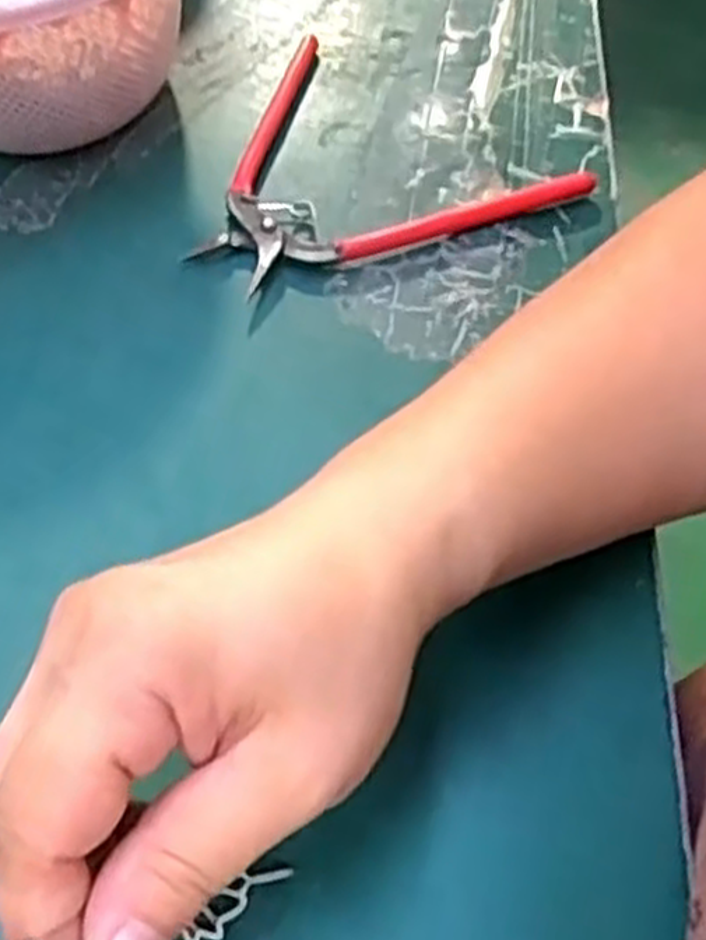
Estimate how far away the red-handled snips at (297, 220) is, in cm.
42.5
